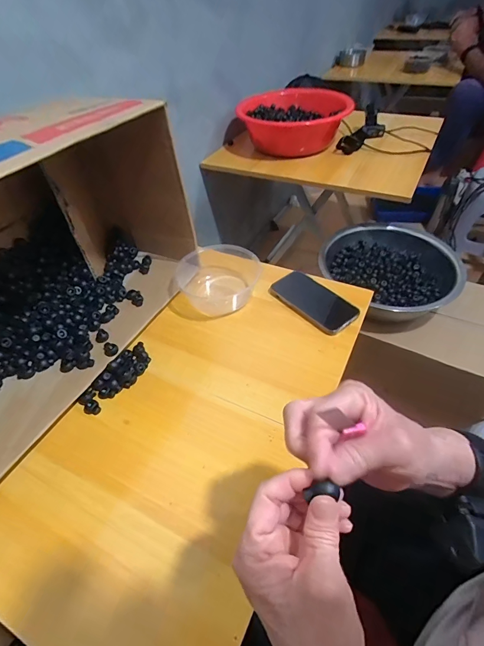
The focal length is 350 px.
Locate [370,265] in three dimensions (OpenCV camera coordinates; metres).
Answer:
(0.316, -0.142, 0.860)

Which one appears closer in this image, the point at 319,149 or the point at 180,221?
the point at 180,221

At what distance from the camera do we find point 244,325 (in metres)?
0.568

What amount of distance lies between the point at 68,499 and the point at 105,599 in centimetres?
11.3

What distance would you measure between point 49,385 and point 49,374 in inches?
0.69

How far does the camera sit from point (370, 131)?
0.980 m

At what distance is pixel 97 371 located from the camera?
497 mm

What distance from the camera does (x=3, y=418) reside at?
0.469 metres

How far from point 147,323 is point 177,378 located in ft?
0.384

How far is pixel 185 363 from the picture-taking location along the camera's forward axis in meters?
0.526

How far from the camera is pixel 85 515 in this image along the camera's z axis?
38.6 centimetres

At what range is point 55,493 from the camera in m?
0.405

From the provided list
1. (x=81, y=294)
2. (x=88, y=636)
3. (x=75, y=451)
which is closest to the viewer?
(x=88, y=636)

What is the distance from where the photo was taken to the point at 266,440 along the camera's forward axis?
0.432 m

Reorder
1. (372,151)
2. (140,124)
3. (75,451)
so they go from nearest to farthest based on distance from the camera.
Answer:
(75,451)
(140,124)
(372,151)

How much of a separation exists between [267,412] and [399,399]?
0.522m

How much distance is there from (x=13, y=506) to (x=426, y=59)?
2.174 m

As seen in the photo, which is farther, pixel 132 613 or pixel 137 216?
pixel 137 216

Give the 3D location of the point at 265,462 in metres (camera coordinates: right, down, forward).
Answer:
(0.028, 0.165, 0.416)

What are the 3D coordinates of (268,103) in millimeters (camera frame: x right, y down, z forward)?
(83, -678, 1080)

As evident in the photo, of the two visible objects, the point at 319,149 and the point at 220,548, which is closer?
the point at 220,548

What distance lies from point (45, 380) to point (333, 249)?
76.6cm

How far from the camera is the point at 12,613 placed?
328 mm
